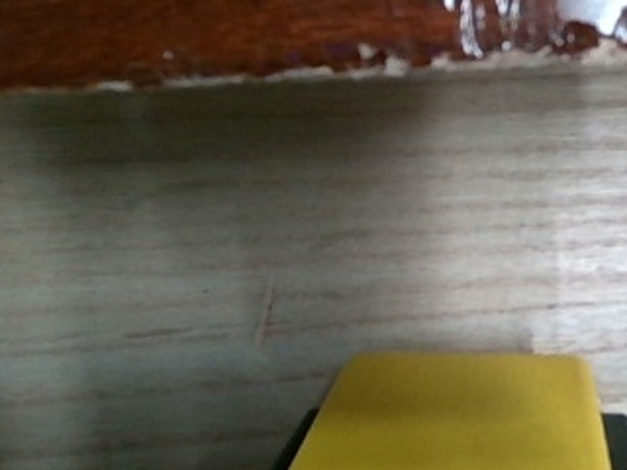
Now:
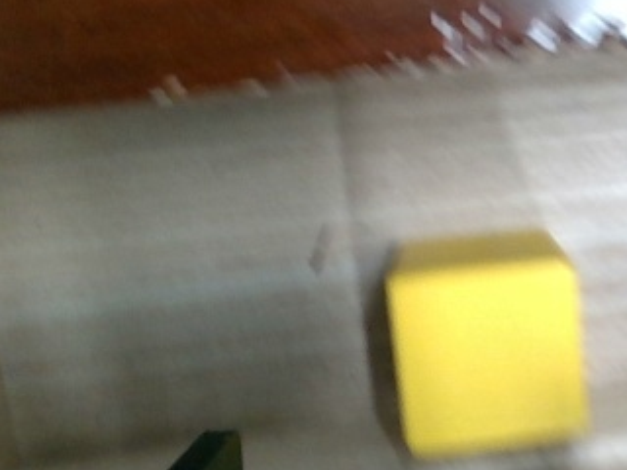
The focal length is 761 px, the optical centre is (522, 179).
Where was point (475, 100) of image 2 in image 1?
[492, 127]
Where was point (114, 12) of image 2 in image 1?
out of view
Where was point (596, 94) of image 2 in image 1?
out of view
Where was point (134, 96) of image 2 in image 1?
out of view
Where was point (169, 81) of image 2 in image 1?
out of view
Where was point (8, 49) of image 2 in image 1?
out of view
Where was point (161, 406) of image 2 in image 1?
out of view
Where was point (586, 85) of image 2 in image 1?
out of view
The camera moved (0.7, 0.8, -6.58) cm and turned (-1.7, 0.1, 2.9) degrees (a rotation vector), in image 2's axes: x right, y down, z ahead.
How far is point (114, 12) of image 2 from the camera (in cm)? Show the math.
Same point in image 1: out of view, so can't triangulate
Depth by eye ≈ 14.7 cm
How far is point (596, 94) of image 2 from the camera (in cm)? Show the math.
Same point in image 1: out of view, so can't triangulate
Depth by eye ≈ 24.5 cm
